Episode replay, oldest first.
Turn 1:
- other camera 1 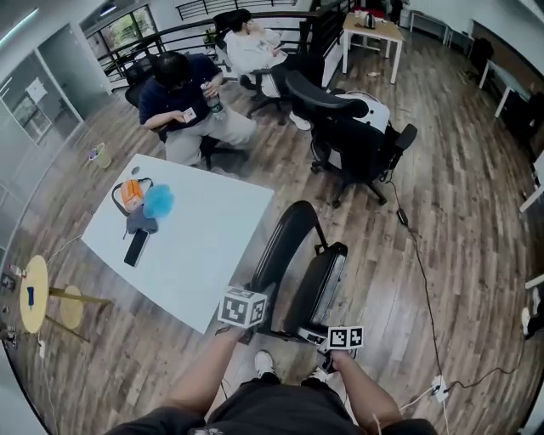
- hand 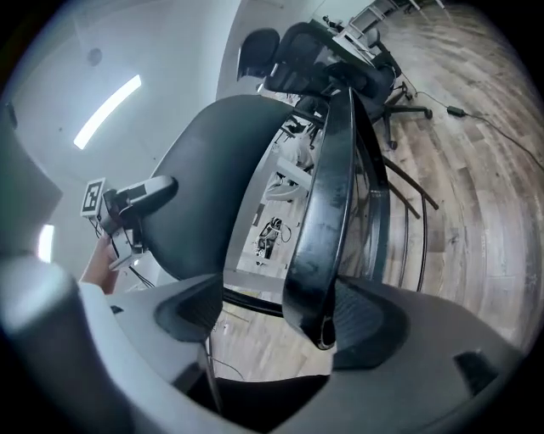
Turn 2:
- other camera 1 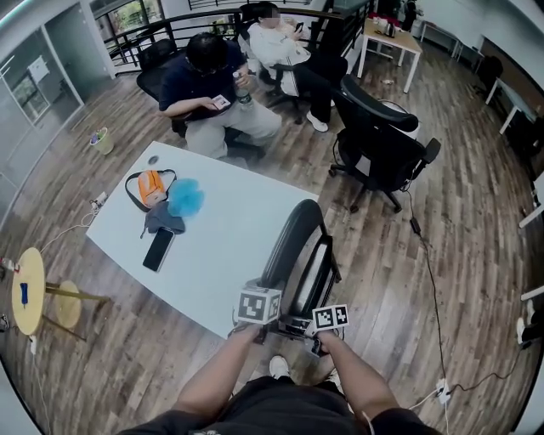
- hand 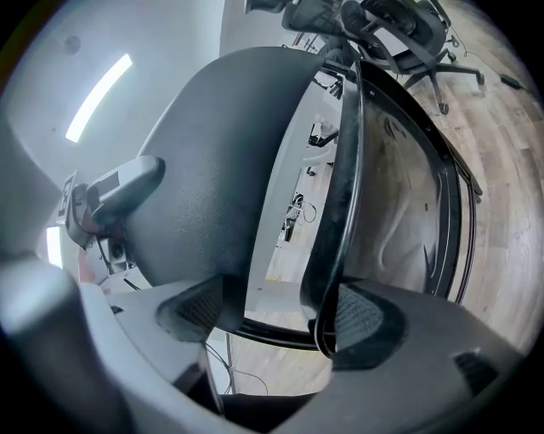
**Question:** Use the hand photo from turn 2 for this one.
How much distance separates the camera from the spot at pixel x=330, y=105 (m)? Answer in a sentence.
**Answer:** The picture puts the spot at pixel x=330, y=105 at a depth of 0.28 meters.

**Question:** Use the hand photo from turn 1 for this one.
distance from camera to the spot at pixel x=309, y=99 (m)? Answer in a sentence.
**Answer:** Relative to the camera, the spot at pixel x=309, y=99 sits at a depth of 1.26 meters.

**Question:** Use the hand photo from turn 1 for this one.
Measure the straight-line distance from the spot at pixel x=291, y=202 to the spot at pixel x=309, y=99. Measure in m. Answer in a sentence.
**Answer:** The direct distance between the spot at pixel x=291, y=202 and the spot at pixel x=309, y=99 works out to 1.42 meters.

